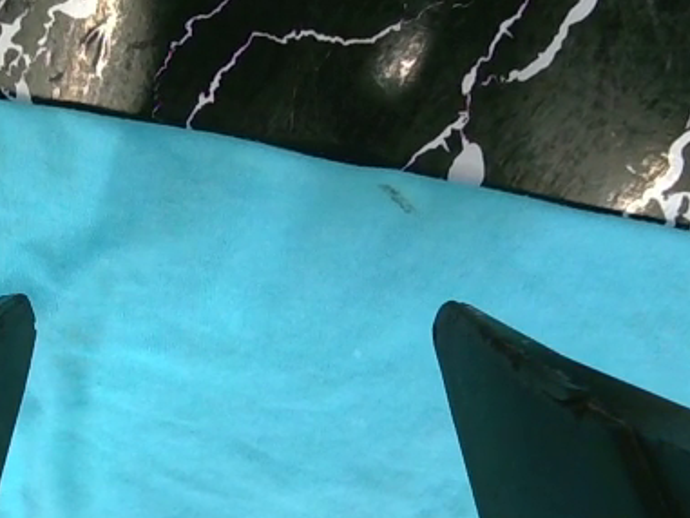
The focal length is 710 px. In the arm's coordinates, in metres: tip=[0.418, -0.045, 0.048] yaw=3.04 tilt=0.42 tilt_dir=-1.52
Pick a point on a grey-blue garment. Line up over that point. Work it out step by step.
Grey-blue garment: at (234, 477)
Spot straight below the gripper: (245, 248)
Error right in the image ~ -0.003 m
Error up in the image ~ -0.080 m
Image right, in the arm's axes = (cos(yaw), sin(yaw)) = (cos(3.04), sin(3.04)) = (-0.995, 0.101)
Image up, in the arm's axes = (-sin(yaw), cos(yaw)) = (-0.101, -0.995)
Move = error right * image right + error up * image up = -0.003 * (-0.995, 0.101) + (-0.080) * (-0.101, -0.995) = (0.011, 0.079) m
New position = tip + move = (0.418, -0.045) + (0.011, 0.079) = (0.429, 0.034) m
Distance to move = sqrt(0.011**2 + 0.079**2) = 0.080 m
Lined up to begin with (within 0.02 m)? 0.080 >= 0.02, so no
